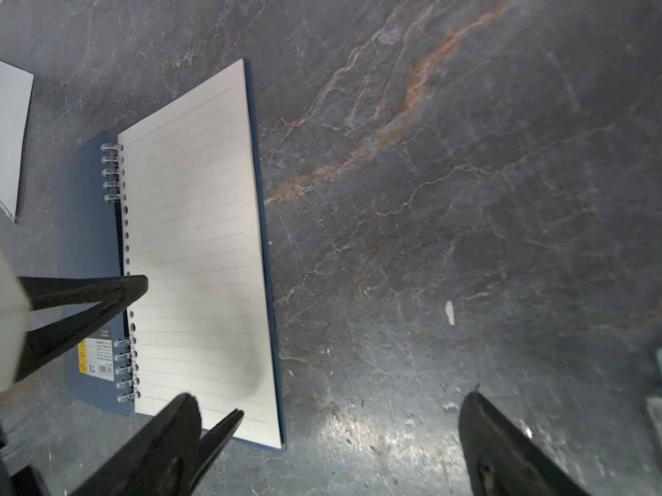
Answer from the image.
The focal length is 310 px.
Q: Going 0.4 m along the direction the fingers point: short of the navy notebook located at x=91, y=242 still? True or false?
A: false
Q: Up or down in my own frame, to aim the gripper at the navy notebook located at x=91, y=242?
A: down
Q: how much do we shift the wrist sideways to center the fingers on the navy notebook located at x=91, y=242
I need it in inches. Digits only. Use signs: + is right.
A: -8.8
